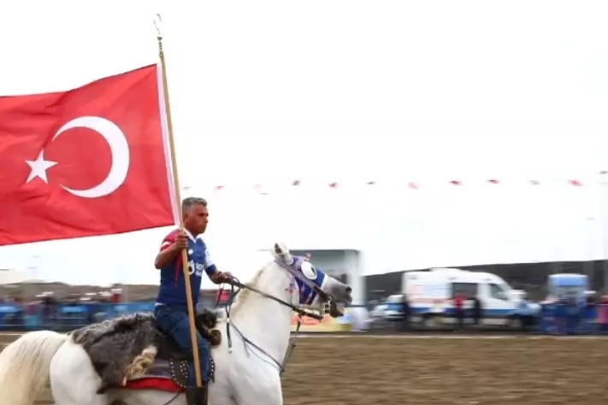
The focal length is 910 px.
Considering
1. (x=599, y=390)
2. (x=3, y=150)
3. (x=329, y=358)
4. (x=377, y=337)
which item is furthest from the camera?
(x=377, y=337)

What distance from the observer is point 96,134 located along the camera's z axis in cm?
731

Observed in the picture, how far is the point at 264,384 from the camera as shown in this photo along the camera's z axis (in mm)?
6762

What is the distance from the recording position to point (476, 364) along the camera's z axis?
19.2 metres

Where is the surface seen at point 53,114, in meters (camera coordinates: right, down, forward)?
(-2.02, -0.71, 7.29)

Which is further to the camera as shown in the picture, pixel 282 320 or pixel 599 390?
pixel 599 390

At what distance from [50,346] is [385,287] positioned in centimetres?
5123

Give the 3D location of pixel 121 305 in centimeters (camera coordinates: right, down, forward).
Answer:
(-649, 365, 3189)

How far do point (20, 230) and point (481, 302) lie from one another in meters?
25.8

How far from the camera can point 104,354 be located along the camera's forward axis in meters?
6.84

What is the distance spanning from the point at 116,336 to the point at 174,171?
4.44 feet

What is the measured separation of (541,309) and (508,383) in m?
14.8

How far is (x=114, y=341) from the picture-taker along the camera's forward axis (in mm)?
6899

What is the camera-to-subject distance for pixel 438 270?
33591mm

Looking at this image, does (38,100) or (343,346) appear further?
(343,346)

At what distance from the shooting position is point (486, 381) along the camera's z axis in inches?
642

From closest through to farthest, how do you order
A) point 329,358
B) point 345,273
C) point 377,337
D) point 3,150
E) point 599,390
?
point 3,150 → point 599,390 → point 329,358 → point 377,337 → point 345,273

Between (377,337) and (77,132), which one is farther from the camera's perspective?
(377,337)

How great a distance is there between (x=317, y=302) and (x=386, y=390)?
27.4 feet

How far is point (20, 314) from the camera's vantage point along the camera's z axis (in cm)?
3275

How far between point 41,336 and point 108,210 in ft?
3.77

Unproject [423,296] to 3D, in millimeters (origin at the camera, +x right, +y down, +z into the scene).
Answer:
(4177, 3313, 32024)

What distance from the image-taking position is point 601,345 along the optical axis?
79.3ft
